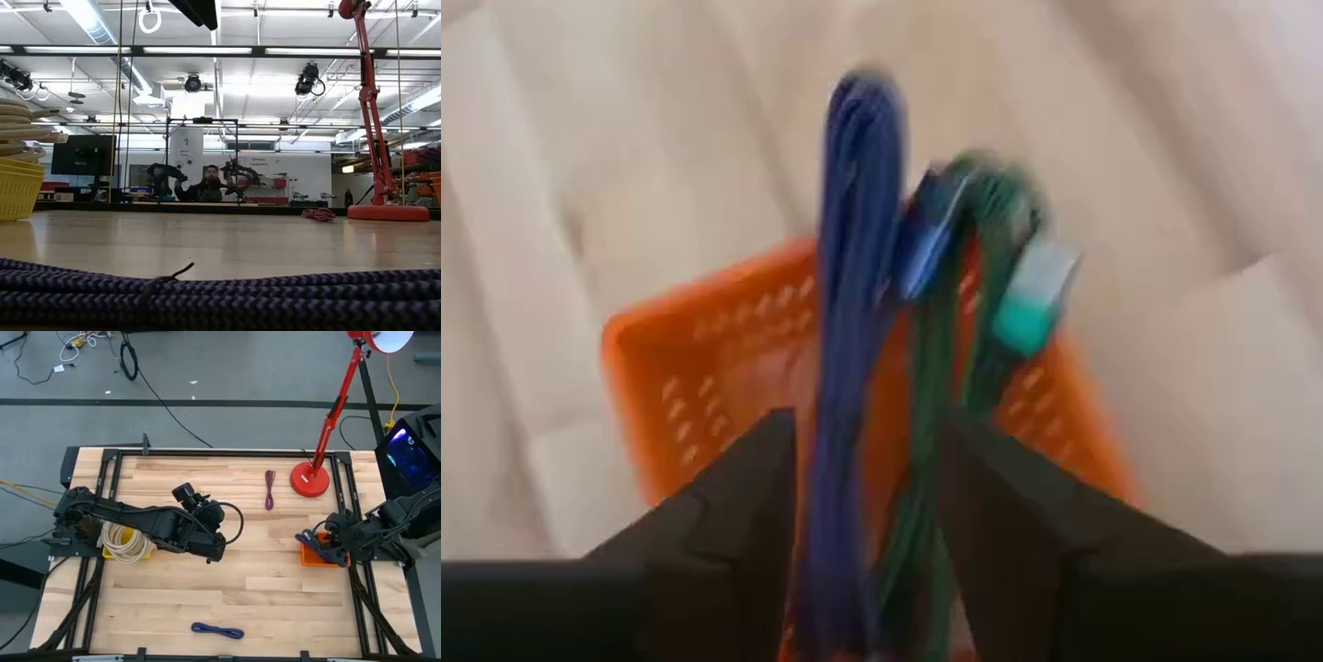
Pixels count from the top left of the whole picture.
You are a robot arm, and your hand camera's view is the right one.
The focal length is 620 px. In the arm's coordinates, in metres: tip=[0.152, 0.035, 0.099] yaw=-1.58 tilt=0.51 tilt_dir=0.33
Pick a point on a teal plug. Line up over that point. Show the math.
Teal plug: pixel (1037, 296)
Spot straight below the gripper: (901, 416)
Offset right in the picture ≈ 0.035 m
Offset up in the picture ≈ 0.029 m
Picture right, in the arm's axes = (cos(yaw), sin(yaw)) = (cos(-1.58), sin(-1.58)) = (-0.009, -1.000)
Picture up, in the arm's axes = (-sin(yaw), cos(yaw)) = (1.000, -0.009)
Move = offset right × picture right + offset up × picture up = 0.035 × (-0.009, -1.000) + 0.029 × (1.000, -0.009) = (0.029, -0.035) m
New position = tip + move = (0.152, 0.035) + (0.029, -0.035) = (0.181, 0.000) m
Distance to move = √(0.029² + (-0.035)²) = 0.045 m
Already lined up (within 0.02 m)? 0.045 ≥ 0.02, so no
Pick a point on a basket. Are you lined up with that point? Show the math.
Basket: pixel (703, 377)
Spot straight below the gripper: (901, 416)
Offset right in the picture ≈ -0.059 m
Offset up in the picture ≈ 0.013 m
Picture right, in the arm's axes = (cos(yaw), sin(yaw)) = (cos(-1.58), sin(-1.58)) = (-0.009, -1.000)
Picture up, in the arm's axes = (-sin(yaw), cos(yaw)) = (1.000, -0.009)
Move = offset right × picture right + offset up × picture up = -0.059 × (-0.009, -1.000) + 0.013 × (1.000, -0.009) = (0.014, 0.059) m
New position = tip + move = (0.152, 0.035) + (0.014, 0.059) = (0.166, 0.094) m
Distance to move = √(0.014² + 0.059²) = 0.061 m
Lined up (within 0.02 m)? 0.061 ≥ 0.02, so no
